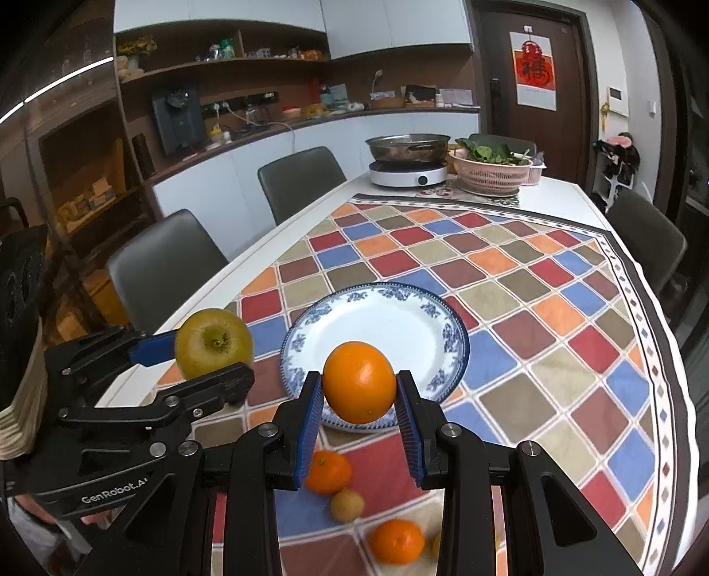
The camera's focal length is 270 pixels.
[request] How far from the camera would you say the orange located at x=359, y=388 is?
[reply] About 10.2 centimeters
[request] What depth does the camera see the plate located at x=399, y=328 at?
[reply] About 33.4 centimeters
[request] Would you say point x=365, y=196 is behind point x=500, y=383, depth-wise, from the camera's view?
[reply] Yes
